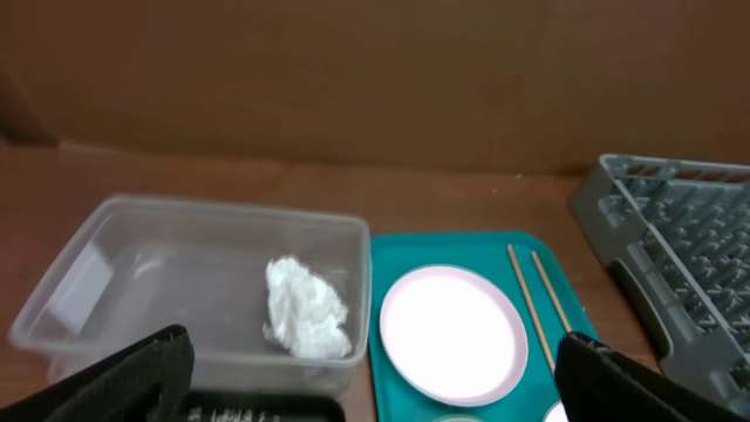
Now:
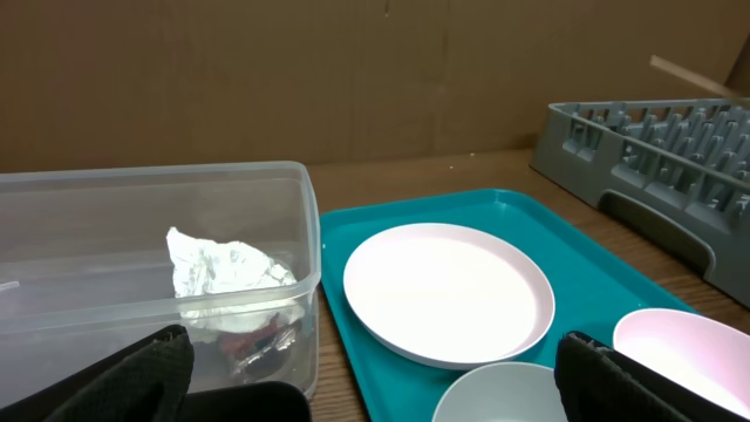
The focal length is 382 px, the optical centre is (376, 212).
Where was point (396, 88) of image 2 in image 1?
[462, 116]
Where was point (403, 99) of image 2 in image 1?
[466, 124]
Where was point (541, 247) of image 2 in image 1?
[540, 304]
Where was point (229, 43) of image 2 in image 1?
[321, 66]
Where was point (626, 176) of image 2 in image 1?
[637, 256]
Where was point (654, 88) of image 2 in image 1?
[726, 141]
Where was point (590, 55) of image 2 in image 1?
[664, 106]
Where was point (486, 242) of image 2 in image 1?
[495, 295]
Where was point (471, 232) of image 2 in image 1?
[486, 284]
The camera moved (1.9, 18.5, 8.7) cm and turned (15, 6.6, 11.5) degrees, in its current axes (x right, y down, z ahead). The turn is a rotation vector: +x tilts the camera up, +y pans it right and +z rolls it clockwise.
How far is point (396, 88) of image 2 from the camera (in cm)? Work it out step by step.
Match in image 1: (462, 116)
Lens distortion: small
Corrected for the turn = (462, 116) rotated by (-15, -6.6, -11.5) degrees = (405, 208)
Disparity in y = 208 - 88 = 120 px
Pixels from centre = 208 - 212 = -4 px
Depth = (focal length * move down - pixels from centre * move ahead) / disparity = (382 * 18.5 - (-4) * 8.7) / 120 = (7067 - (-34.8)) / 120 = 7101.8 / 120 = 59.2 cm
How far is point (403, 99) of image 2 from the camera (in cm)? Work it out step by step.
Match in image 1: (466, 124)
Lens distortion: small
Corrected for the turn = (466, 124) rotated by (-15, -6.6, -11.5) degrees = (410, 215)
Disparity in y = 215 - 99 = 116 px
Pixels from centre = 215 - 212 = 3 px
Depth = (focal length * move down - pixels from centre * move ahead) / disparity = (382 * 18.5 - 3 * 8.7) / 116 = (7067 - 26.1) / 116 = 7040.9 / 116 = 60.7 cm
